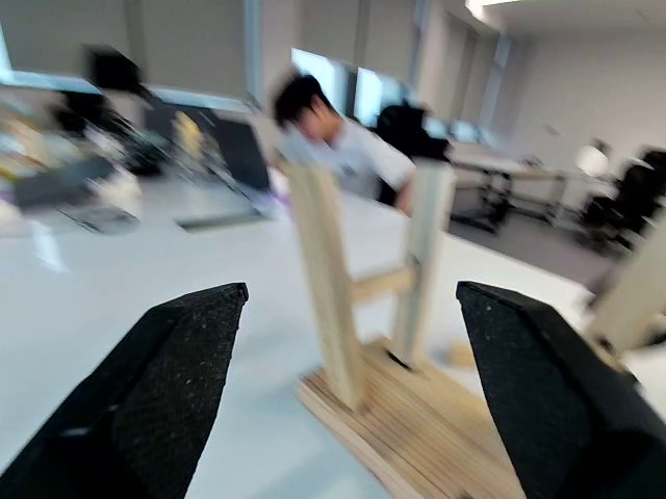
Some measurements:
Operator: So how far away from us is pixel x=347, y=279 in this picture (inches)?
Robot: 9.2 inches
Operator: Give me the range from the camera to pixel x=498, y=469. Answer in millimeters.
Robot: 258 millimeters
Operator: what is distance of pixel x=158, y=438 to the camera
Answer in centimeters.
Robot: 5.7 centimeters
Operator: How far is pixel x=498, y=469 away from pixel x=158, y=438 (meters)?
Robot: 0.290 meters
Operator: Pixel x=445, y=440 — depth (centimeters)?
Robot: 27.7 centimeters
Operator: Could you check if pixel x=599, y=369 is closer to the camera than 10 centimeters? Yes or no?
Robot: yes
